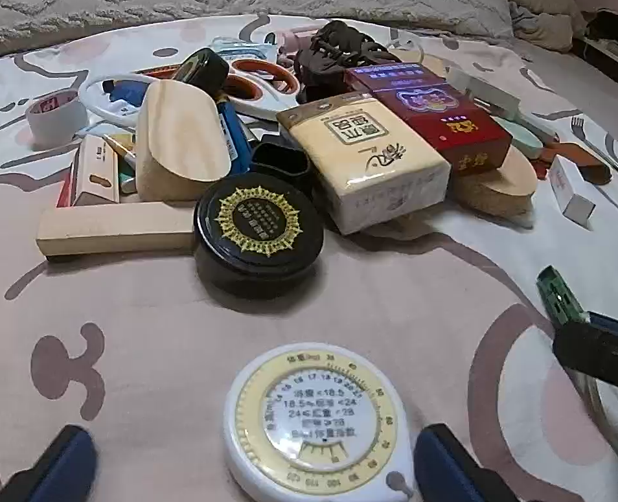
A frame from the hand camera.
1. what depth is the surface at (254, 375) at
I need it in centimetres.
Around 10.7 centimetres.
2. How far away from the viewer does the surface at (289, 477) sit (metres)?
Around 0.086 metres.
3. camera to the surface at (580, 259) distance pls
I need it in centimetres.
Around 19.6 centimetres.
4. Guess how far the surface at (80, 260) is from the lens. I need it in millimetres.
Around 148 millimetres.
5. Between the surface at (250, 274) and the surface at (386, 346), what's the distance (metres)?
Around 0.053 metres.
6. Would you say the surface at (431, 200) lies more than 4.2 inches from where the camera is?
Yes.
